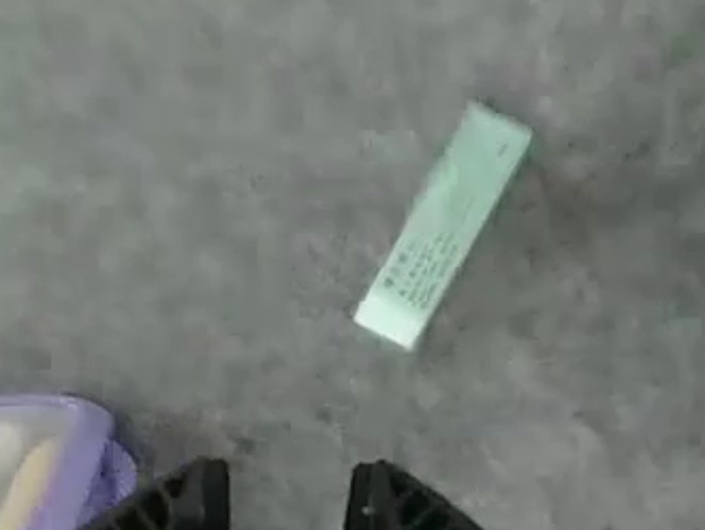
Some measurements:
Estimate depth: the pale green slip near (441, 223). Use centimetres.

It's roughly 25.8 cm from the lens.

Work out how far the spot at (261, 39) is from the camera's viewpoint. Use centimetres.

Approximately 28.3 cm.

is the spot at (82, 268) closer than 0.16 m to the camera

no

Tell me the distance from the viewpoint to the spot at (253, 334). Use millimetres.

Maybe 256 mm.

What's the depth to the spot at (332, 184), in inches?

It's 10.5 in away.

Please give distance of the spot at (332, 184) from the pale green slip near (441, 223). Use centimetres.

That's roughly 3.2 cm.

